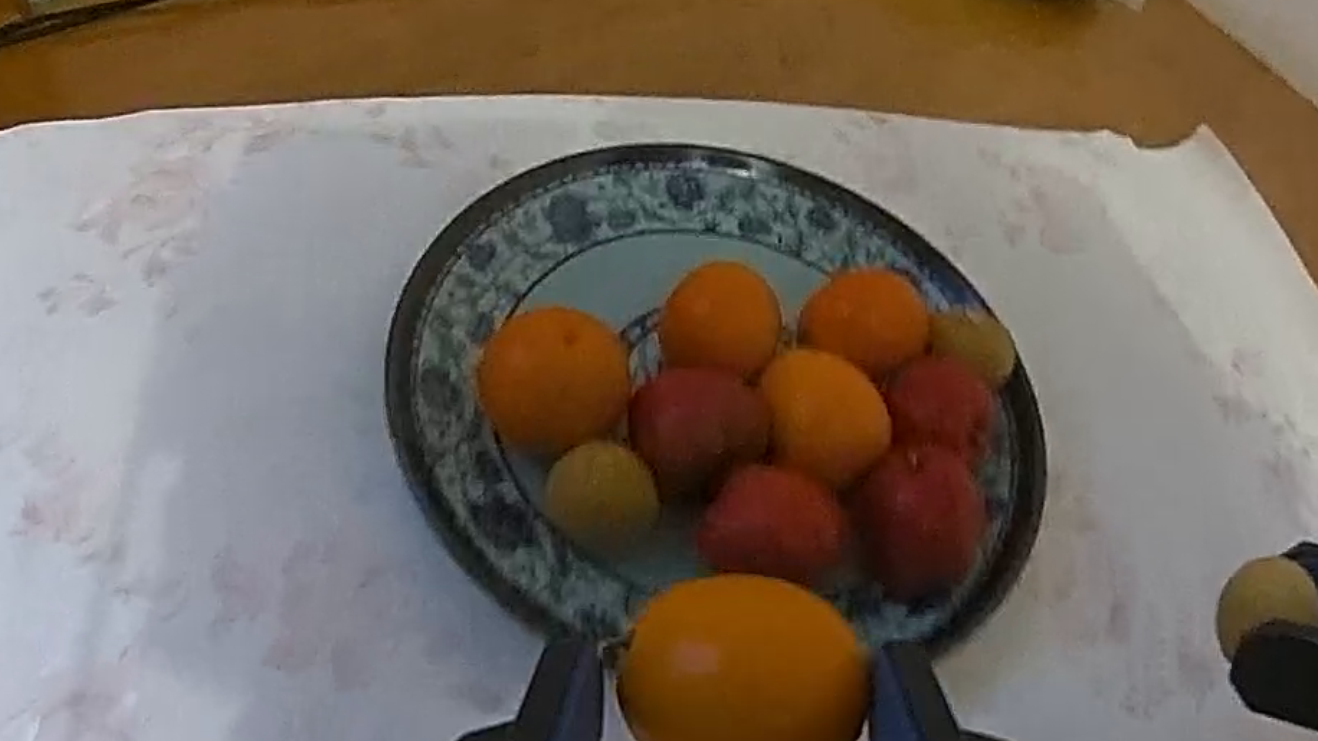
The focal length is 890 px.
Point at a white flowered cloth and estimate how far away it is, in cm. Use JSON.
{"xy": [112, 589], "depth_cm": 16.8}
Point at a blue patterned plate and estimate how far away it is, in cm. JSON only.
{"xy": [600, 230], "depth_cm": 25.7}
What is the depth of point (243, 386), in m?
0.208
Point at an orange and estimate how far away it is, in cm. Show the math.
Position in the image: (744, 679)
Edge pixels: (628, 645), (861, 729)
Span in the image = sqrt((861 - 628)^2 + (729 - 645)^2) = 248 px
Actual span ≈ 3.3 cm
Distance = focal length * actual span / span in the image = 890 * 3.3 / 248 = 11.8 cm
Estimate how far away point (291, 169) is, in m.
0.259
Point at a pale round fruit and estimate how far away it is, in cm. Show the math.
Position in the image: (600, 497)
Edge pixels: (562, 456), (642, 536)
Span in the image = sqrt((642 - 562)^2 + (536 - 456)^2) = 113 px
Actual span ≈ 2.5 cm
Distance = focal length * actual span / span in the image = 890 * 2.5 / 113 = 19.7 cm
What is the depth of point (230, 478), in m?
0.192
